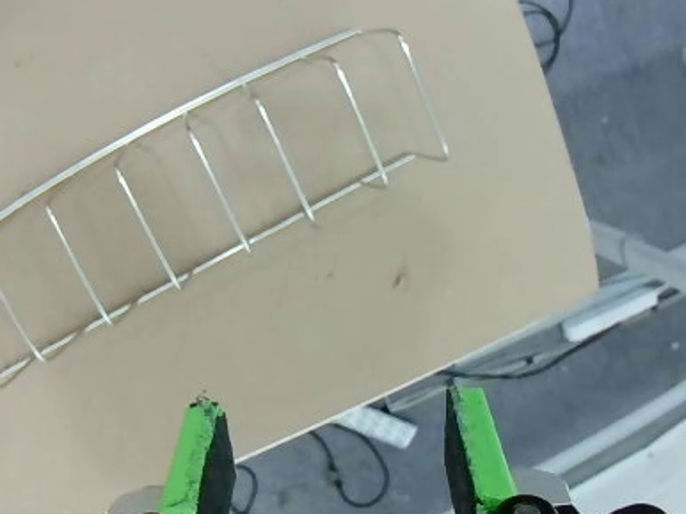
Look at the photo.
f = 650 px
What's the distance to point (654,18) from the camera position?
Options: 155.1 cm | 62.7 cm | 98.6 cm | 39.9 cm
155.1 cm
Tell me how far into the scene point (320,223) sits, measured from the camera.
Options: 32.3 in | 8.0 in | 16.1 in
16.1 in
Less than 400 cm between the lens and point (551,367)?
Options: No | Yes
Yes
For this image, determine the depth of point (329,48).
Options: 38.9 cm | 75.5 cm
38.9 cm
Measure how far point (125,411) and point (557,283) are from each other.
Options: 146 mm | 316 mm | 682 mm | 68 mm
316 mm
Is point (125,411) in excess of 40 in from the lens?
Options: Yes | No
No
